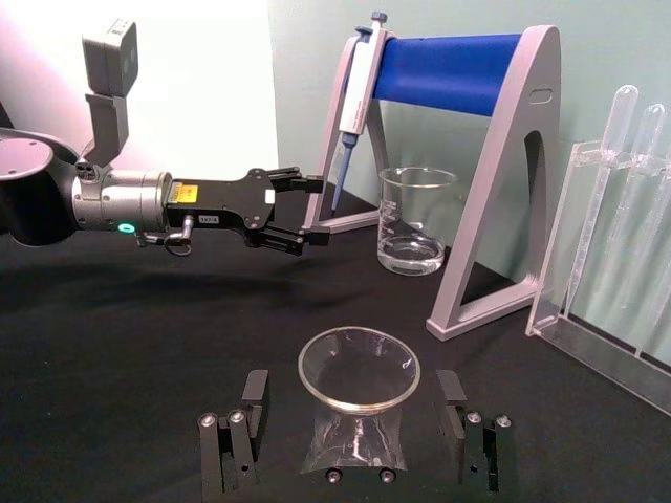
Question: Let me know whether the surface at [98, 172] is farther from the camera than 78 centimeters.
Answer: no

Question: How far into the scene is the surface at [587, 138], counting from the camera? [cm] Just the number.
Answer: 39.2

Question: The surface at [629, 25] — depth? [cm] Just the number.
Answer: 34.2

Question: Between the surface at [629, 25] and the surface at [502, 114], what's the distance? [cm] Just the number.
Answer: 13.1

